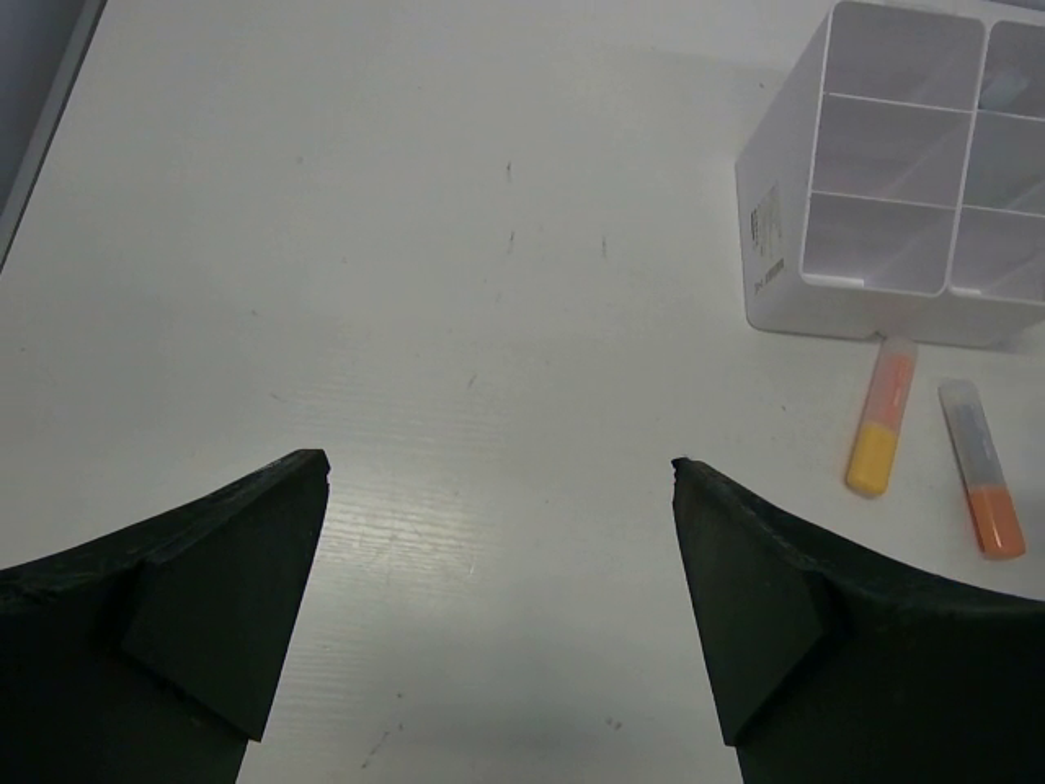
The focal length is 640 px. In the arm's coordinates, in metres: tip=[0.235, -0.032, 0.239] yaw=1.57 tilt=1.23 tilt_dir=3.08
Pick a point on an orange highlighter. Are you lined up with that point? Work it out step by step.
Orange highlighter: at (996, 521)
Spot straight below the gripper: (453, 560)
Gap right in the image ~ 0.338 m
Gap up in the image ~ 0.026 m
Image right, in the arm's axes = (cos(yaw), sin(yaw)) = (cos(1.57), sin(1.57)) = (0.001, 1.000)
Image up, in the arm's axes = (-sin(yaw), cos(yaw)) = (-1.000, 0.001)
Move = gap right * image right + gap up * image up = 0.338 * (0.001, 1.000) + 0.026 * (-1.000, 0.001) = (-0.026, 0.338) m
New position = tip + move = (0.235, -0.032) + (-0.026, 0.338) = (0.209, 0.306) m
Distance to move = sqrt((-0.026)**2 + 0.338**2) = 0.339 m
Lined up (within 0.02 m)? 0.339 >= 0.02, so no
